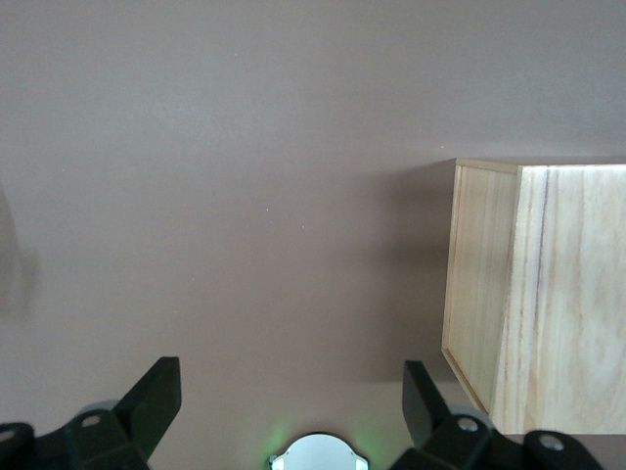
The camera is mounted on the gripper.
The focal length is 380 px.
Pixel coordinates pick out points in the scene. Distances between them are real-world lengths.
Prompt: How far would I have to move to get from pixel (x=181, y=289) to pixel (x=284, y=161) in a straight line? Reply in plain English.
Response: The distance from pixel (x=181, y=289) to pixel (x=284, y=161) is 11.4 inches.

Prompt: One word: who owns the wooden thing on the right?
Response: Unknown; the photo can't show who owns it.

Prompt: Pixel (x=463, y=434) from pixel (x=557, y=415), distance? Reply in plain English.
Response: distance from pixel (x=463, y=434) to pixel (x=557, y=415) is roughly 19.4 inches

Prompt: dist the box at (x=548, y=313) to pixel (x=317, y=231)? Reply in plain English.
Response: A string stretched from the box at (x=548, y=313) to pixel (x=317, y=231) would measure 13.8 inches.

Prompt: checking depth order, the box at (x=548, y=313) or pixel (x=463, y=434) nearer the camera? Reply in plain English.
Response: Of the box at (x=548, y=313) and pixel (x=463, y=434), nearest the camera position is pixel (x=463, y=434).

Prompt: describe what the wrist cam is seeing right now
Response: Two dark gripper fingers reach in from the bottom corners, with a rounded white object between them at the bottom edge and a faint green glow around it. A pale wooden box-like object sits at the right, partly cut off by the frame. The rest is a mostly bare, plain greyish surface with some soft shadows.

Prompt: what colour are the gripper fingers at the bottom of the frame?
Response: Black.

